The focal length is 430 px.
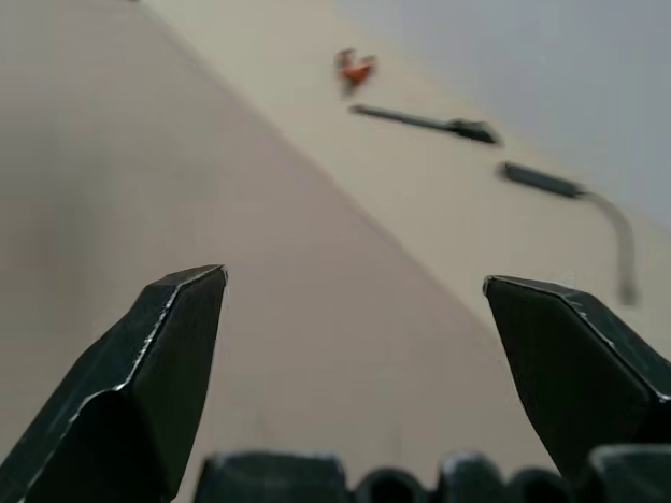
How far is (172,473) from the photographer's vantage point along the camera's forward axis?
0.218 ft

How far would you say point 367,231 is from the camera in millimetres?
397

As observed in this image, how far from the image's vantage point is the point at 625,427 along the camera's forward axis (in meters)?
0.06

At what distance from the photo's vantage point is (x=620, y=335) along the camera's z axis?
0.07 metres

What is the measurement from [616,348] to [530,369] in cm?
2.2

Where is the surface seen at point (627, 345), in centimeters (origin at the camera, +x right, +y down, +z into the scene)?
(4.4, 1.4, 6.5)

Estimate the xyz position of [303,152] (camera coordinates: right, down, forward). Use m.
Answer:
(-0.035, -0.109, 0.463)

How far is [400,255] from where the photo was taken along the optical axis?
38.6 cm

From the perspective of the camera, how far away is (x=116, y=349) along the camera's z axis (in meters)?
0.06

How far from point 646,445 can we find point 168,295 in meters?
0.08

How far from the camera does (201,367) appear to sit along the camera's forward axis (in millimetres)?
82

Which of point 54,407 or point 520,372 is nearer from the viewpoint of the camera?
point 54,407

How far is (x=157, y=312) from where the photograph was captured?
6.9cm

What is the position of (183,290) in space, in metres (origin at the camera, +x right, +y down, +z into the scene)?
(-0.027, 0.007, 0.075)

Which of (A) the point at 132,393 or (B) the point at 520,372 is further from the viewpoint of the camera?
(B) the point at 520,372

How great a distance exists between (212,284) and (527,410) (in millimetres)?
71

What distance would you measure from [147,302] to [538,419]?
7.5 cm

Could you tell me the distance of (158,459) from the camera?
0.206 ft
